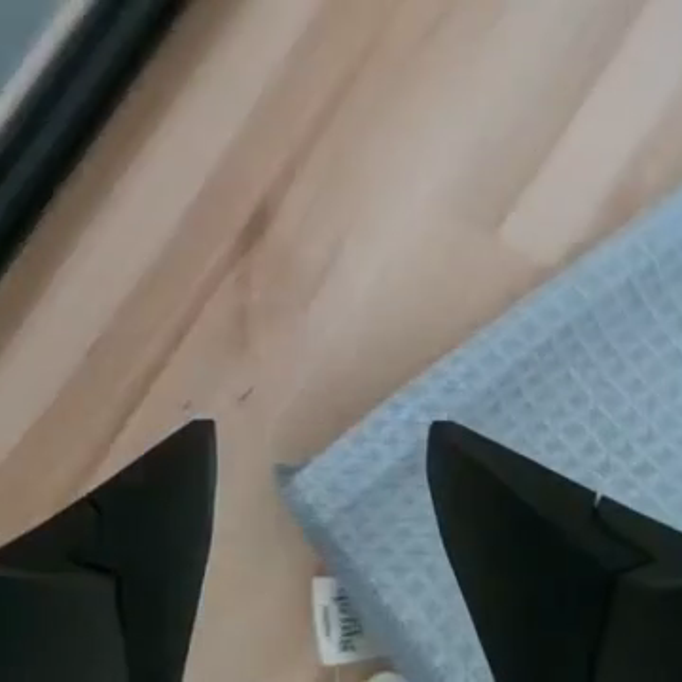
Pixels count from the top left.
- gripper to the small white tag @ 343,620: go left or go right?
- Right
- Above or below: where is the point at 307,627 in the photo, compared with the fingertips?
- Below
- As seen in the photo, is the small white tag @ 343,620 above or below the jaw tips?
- Below
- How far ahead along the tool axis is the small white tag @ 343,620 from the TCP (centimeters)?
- Approx. 5.3 centimeters
